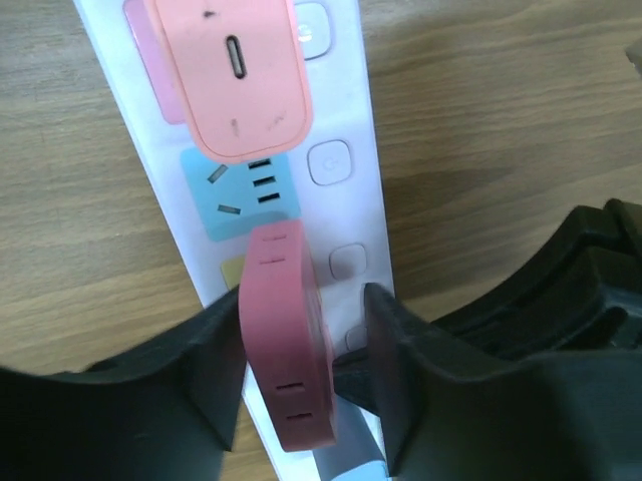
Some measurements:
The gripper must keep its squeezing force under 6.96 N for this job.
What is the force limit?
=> The squeezing force must stay under 6.96 N.
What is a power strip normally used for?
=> Powering several devices from one outlet
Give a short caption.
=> Gripper holding a pink plug over a power strip
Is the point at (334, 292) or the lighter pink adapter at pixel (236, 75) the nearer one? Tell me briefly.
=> the lighter pink adapter at pixel (236, 75)
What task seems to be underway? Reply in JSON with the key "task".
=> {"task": "plugging in or unplugging a dark pink plug at a white power strip"}
